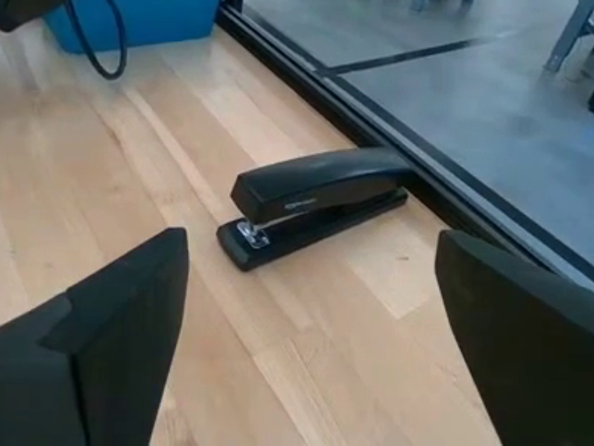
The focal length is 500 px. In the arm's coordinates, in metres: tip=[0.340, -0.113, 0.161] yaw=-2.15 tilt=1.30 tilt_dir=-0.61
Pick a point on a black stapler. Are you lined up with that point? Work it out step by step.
Black stapler: pixel (302, 198)
Where the gripper would land if it went straight down: below the image
Error right in the image: about 0.023 m
Error up in the image: about 0.167 m
Image right, in the arm's axes = (cos(yaw), sin(yaw)) = (cos(-2.15), sin(-2.15)) = (-0.547, -0.837)
Image up, in the arm's axes = (-sin(yaw), cos(yaw)) = (0.837, -0.547)
Move = error right * image right + error up * image up = 0.023 * (-0.547, -0.837) + 0.167 * (0.837, -0.547) = (0.127, -0.111) m
Target = tip + move = (0.340, -0.113) + (0.127, -0.111) = (0.467, -0.224) m
Distance to move = sqrt(0.127^2 + (-0.111)^2) = 0.169 m
Lined up (within 0.02 m)? 0.169 >= 0.02, so no
